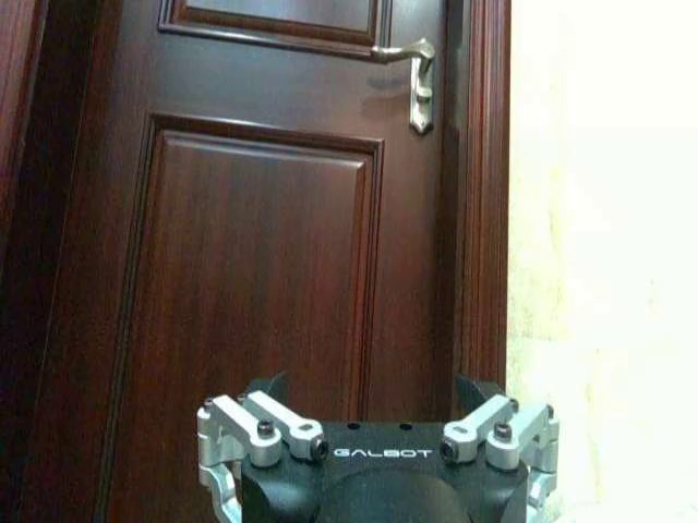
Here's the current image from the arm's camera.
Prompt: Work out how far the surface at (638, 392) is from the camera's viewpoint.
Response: around 554 mm

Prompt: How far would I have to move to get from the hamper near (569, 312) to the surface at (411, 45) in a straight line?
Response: not in the image

